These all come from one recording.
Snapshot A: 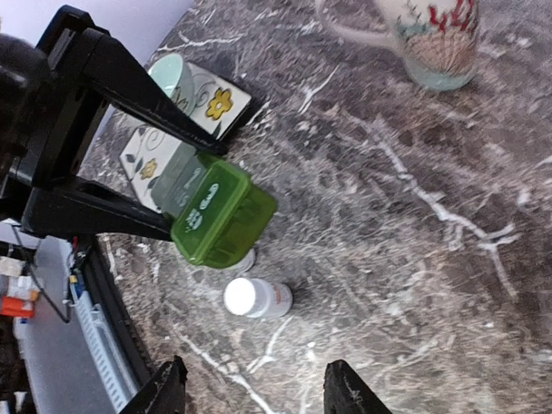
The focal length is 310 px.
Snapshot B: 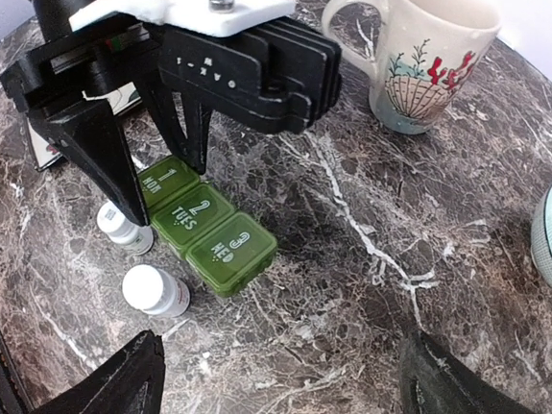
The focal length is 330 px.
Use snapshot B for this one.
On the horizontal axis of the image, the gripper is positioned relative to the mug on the left.
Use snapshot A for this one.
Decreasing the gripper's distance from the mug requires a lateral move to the left.
